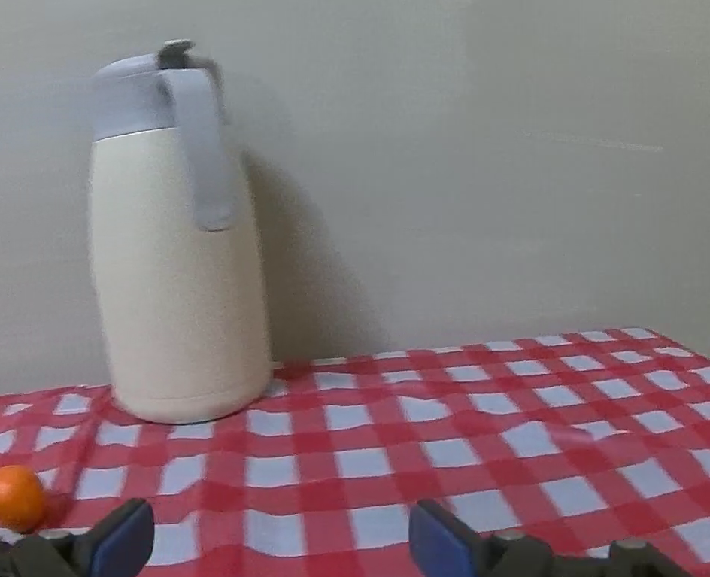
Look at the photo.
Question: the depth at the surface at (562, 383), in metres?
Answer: I'd estimate 0.436 m.

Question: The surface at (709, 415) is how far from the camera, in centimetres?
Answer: 35.8 cm, roughly.

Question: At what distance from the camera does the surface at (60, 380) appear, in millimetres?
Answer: Roughly 494 mm.

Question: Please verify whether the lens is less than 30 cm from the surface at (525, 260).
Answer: No

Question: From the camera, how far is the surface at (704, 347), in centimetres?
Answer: About 62.5 cm.

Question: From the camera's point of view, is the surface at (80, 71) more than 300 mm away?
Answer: Yes

